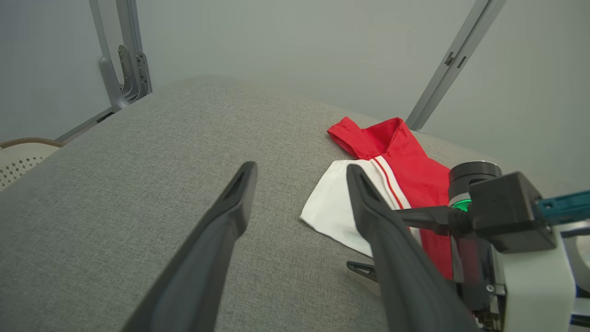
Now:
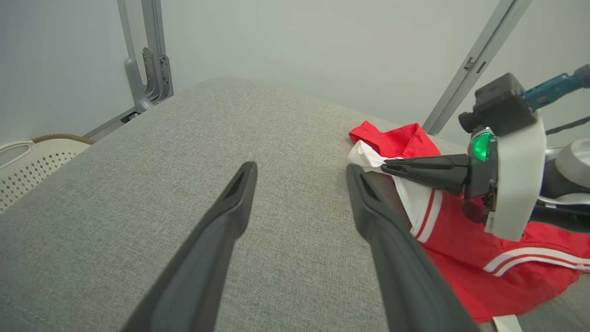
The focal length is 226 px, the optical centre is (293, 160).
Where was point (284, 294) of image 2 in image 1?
[259, 300]
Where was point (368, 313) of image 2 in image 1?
[346, 315]
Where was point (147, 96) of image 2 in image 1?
[125, 95]
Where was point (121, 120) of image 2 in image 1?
[98, 120]
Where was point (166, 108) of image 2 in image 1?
[138, 108]
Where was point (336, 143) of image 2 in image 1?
[317, 140]
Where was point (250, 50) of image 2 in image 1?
[230, 46]
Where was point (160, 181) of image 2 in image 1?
[129, 186]
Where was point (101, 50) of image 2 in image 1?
[73, 48]
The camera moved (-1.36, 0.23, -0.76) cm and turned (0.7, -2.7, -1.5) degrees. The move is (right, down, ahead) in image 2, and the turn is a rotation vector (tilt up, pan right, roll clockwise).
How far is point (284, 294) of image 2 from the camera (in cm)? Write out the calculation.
In image 1: (259, 300)
Lens distortion: small
Without the rotation = (259, 300) rotated by (-0.7, 2.7, 1.5) degrees = (266, 302)
Parallax in x = 266 − 284 = -18 px
Pixels from centre = 266 − 293 = -27 px
Depth = (focal length × move right − pixels from centre × move ahead) / parallax = (226 × (-1.36) − (-27) × (-0.76)) / (-18) = (-307.36 − 20.52) / (-18) = -327.88 / (-18) = 18.2 cm
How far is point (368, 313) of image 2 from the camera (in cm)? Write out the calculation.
In image 1: (346, 315)
Lens distortion: small
Without the rotation = (346, 315) rotated by (-0.7, 2.7, 1.5) degrees = (354, 322)
Parallax in x = 354 − 368 = -14 px
Pixels from centre = 354 − 293 = 61 px
Depth = (focal length × move right − pixels from centre × move ahead) / parallax = (226 × (-1.36) − 61 × (-0.76)) / (-14) = (-307.36 − (-46.36)) / (-14) = -261 / (-14) = 18.6 cm
